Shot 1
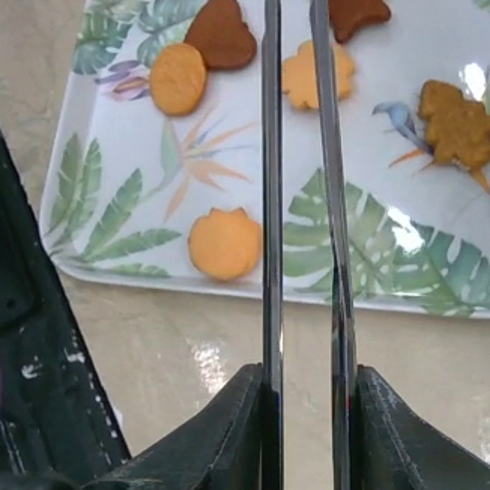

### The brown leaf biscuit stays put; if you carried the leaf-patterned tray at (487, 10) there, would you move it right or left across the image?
Left

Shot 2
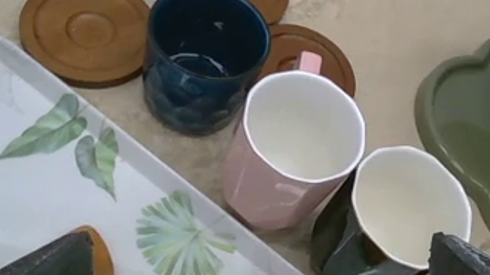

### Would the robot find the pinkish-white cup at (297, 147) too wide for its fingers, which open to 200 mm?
No

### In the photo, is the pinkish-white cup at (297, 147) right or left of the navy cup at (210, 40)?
Right

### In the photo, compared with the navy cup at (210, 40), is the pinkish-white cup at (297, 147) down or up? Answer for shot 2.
Down

